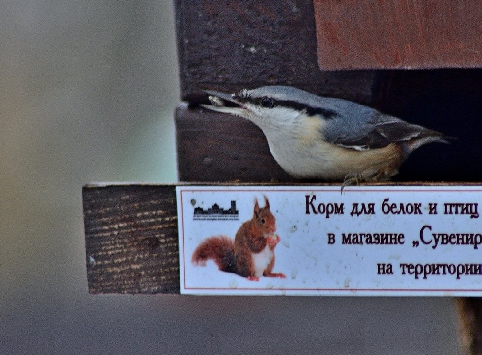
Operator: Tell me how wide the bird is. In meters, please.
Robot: The bird is approximately 0.046 metres in width.
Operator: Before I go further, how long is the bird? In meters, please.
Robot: At its longest, the bird measures roughly 0.135 metres.
